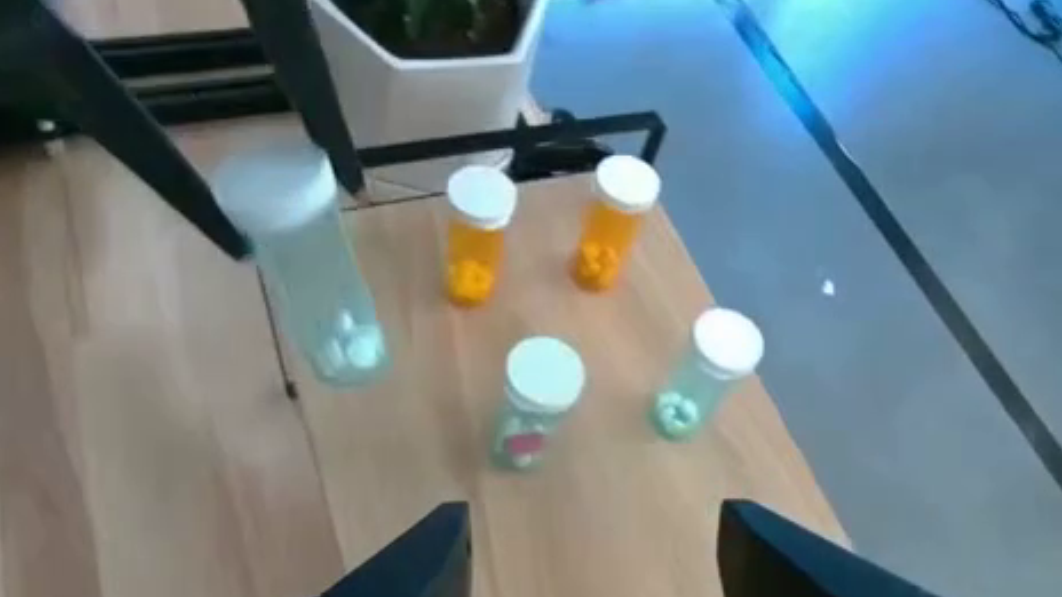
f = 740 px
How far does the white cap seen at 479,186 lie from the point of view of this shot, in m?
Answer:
The camera sees the white cap seen at 479,186 at a depth of 0.284 m.
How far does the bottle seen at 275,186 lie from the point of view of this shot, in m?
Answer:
The camera sees the bottle seen at 275,186 at a depth of 0.165 m.
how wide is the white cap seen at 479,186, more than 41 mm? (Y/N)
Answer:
N
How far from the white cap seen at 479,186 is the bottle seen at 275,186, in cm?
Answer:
The distance from the bottle seen at 275,186 to the white cap seen at 479,186 is 12.9 cm.
